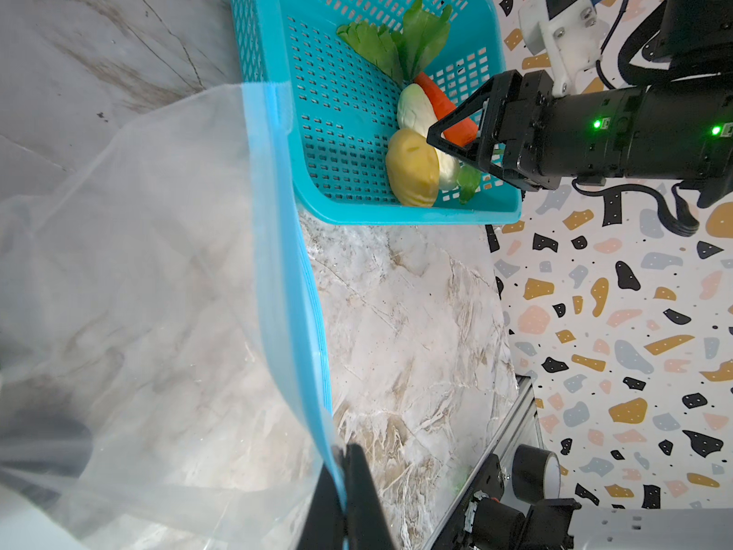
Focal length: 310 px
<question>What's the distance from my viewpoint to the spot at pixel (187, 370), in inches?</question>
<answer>That's 8.3 inches.</answer>
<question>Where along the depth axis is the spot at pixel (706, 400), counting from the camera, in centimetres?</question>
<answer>Close to 53.0 centimetres.</answer>
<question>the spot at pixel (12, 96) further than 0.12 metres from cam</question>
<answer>yes</answer>
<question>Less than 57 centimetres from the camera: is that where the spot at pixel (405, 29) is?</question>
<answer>yes</answer>
